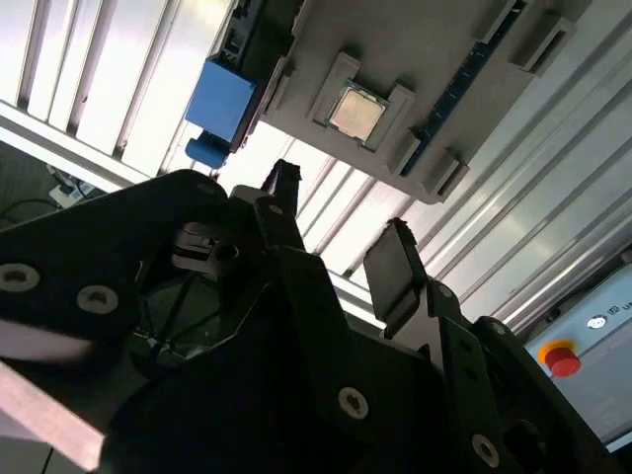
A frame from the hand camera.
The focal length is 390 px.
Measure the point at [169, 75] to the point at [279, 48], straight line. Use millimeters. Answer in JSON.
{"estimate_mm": 192}
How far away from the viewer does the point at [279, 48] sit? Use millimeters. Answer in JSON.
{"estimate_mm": 148}
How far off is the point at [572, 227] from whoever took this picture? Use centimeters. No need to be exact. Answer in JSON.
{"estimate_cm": 36}
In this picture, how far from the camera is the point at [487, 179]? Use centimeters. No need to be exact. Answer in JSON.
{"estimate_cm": 34}
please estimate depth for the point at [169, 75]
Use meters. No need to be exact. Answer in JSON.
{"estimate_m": 0.30}
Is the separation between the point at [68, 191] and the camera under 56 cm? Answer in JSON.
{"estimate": false}
